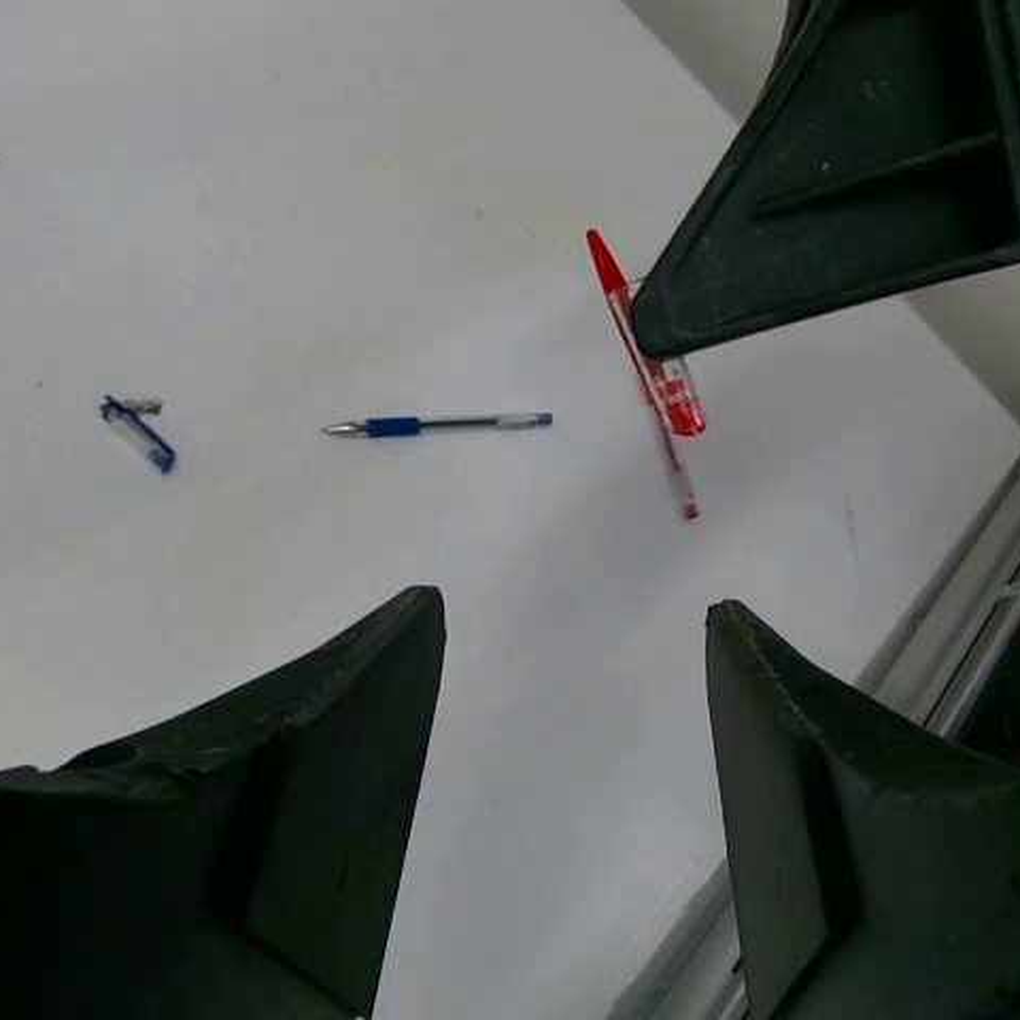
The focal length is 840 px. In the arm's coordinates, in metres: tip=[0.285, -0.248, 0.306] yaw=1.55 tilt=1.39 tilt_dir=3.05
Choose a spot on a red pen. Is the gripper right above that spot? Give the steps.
Red pen: at (668, 383)
Where the gripper would land: (349, 827)
Gap right in the picture ≈ 0.024 m
Gap up in the picture ≈ 0.062 m
Picture right, in the arm's axes = (cos(yaw), sin(yaw)) = (cos(1.55), sin(1.55)) = (0.021, 1.000)
Picture up, in the arm's axes = (-sin(yaw), cos(yaw)) = (-1.000, 0.021)
Move = gap right × picture right + gap up × picture up = 0.024 × (0.021, 1.000) + 0.062 × (-1.000, 0.021) = (-0.061, 0.025) m
Goal = tip + move = (0.285, -0.248) + (-0.061, 0.025) = (0.224, -0.223) m
Length of the move = √((-0.061)² + 0.025²) = 0.066 m
Lined up (within 0.02 m)? 0.066 ≥ 0.02, so no
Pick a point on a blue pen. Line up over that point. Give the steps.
Blue pen: at (379, 426)
Where the gripper would land: (349, 827)
Gap right in the picture ≈ -0.017 m, ignoring height (the point only appears right of the landing spot because of the viewpoint)
Gap up in the picture ≈ 0.212 m
Picture right, in the arm's axes = (cos(yaw), sin(yaw)) = (cos(1.55), sin(1.55)) = (0.021, 1.000)
Picture up, in the arm's axes = (-sin(yaw), cos(yaw)) = (-1.000, 0.021)
Move = gap right × picture right + gap up × picture up = -0.017 × (0.021, 1.000) + 0.212 × (-1.000, 0.021) = (-0.212, -0.013) m
Goal = tip + move = (0.285, -0.248) + (-0.212, -0.013) = (0.073, -0.261) m
Length of the move = √((-0.212)² + (-0.013)²) = 0.212 m
Already lined up (within 0.02 m)? 0.212 ≥ 0.02, so no
